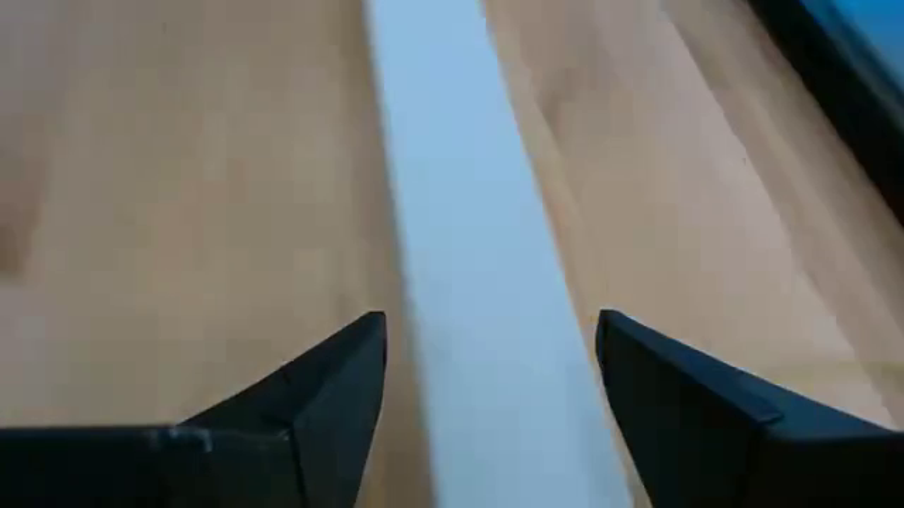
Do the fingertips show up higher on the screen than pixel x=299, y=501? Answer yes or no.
yes
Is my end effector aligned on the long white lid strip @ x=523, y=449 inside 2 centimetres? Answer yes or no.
no
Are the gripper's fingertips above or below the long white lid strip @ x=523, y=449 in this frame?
above
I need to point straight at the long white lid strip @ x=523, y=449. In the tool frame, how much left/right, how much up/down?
right: 1.0 centimetres / down: 4.3 centimetres
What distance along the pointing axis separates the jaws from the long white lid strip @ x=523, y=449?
0.8 centimetres
